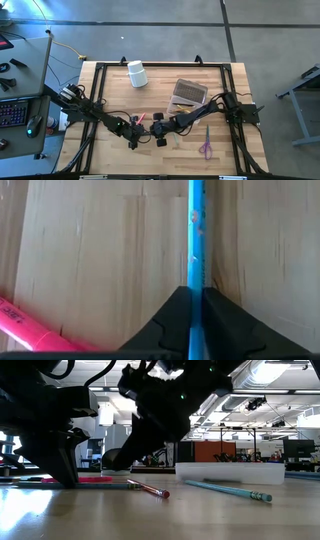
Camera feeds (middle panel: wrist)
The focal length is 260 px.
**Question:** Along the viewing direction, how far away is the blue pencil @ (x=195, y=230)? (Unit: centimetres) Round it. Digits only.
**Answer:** 9

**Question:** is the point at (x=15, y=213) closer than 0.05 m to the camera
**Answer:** No.

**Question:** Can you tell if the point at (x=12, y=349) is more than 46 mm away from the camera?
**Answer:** Yes.

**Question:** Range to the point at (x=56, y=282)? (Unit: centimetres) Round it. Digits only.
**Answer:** 10

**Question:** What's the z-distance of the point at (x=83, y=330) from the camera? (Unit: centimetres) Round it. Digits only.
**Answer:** 10

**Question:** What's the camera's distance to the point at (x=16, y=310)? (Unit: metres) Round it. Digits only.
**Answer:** 0.10

